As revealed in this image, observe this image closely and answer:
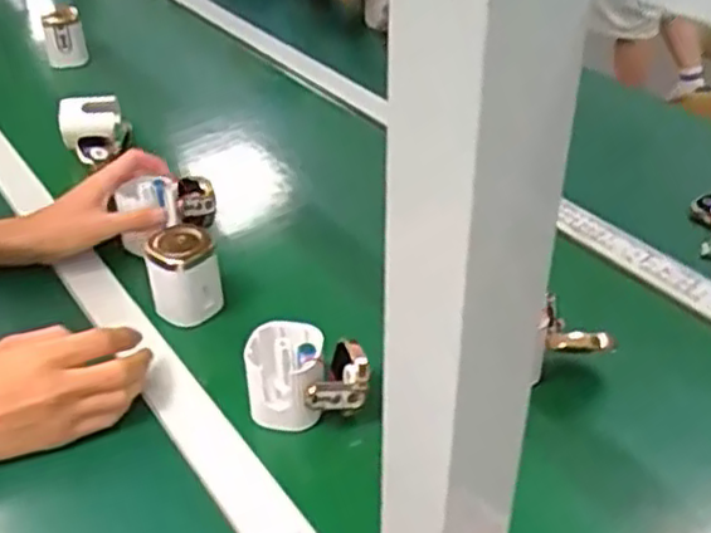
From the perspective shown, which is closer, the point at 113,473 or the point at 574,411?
the point at 113,473

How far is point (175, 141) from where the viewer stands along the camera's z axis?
183.9 centimetres

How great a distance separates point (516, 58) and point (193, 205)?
0.66 m

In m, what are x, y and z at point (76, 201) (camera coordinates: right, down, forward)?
(-0.269, -0.062, 0.792)

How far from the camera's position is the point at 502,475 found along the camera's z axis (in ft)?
1.01

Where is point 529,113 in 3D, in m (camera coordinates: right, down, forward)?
(0.045, -0.040, 0.217)

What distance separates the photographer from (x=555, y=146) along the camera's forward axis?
233 mm

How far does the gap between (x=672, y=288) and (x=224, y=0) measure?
1202mm

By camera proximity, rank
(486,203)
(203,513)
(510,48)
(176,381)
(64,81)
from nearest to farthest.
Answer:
(510,48), (486,203), (203,513), (176,381), (64,81)

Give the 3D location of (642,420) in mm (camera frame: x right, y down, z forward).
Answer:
(232, 125, 674)

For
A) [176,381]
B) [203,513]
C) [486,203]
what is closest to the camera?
[486,203]

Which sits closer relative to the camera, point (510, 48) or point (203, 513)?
point (510, 48)

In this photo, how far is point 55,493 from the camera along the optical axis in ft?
1.92

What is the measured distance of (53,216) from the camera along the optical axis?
2.602 feet

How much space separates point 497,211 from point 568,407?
18.85 inches

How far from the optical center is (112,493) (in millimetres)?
576

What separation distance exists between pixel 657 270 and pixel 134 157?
520mm

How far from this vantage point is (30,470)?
0.60 m

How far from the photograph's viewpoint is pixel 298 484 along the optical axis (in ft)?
2.09

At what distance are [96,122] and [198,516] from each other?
61.0cm

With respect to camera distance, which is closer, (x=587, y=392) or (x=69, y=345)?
(x=69, y=345)

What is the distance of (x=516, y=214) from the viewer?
0.24 m

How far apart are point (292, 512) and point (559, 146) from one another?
407 mm
